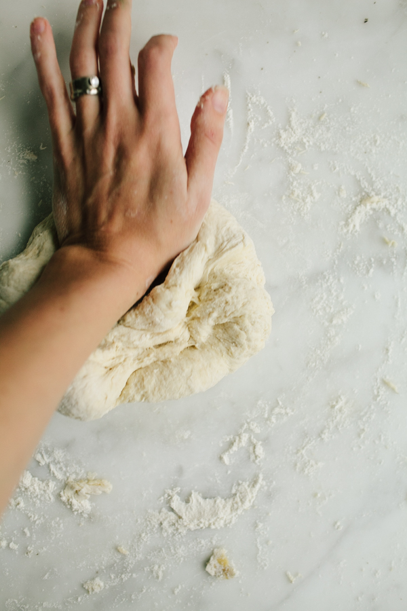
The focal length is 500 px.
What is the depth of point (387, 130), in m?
0.289
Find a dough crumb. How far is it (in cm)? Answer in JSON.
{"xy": [83, 492], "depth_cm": 29.4}
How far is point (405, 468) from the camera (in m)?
0.303
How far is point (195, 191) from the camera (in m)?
0.246
